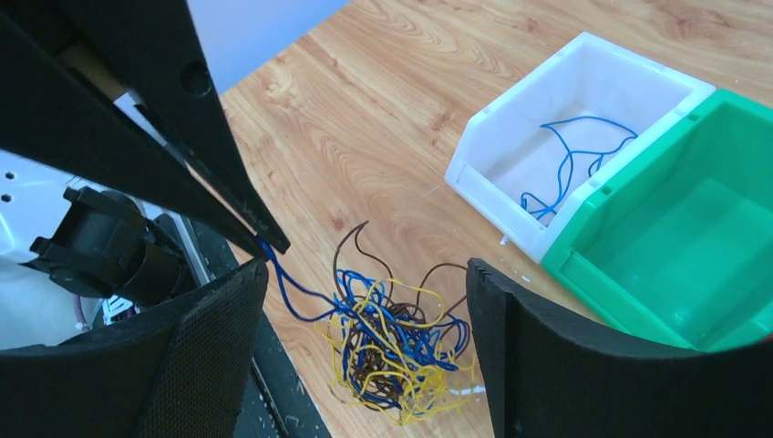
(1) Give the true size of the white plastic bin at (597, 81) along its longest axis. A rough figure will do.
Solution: 19 cm
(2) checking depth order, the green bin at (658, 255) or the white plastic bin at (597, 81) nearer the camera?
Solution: The green bin
